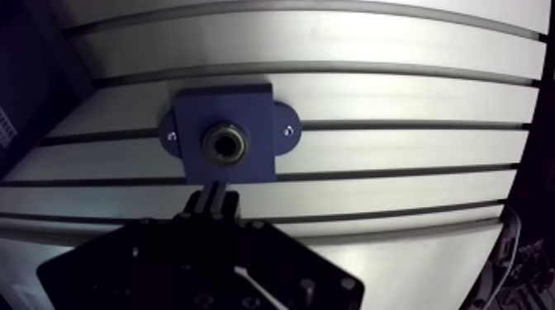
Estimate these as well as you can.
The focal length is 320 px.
| measured depth of point [475, 25] (mm) | 222 |
| depth at point [332, 234] (mm) | 323 |
| Distance (point [509, 288], point [213, 165]) (mm) | 2291 |
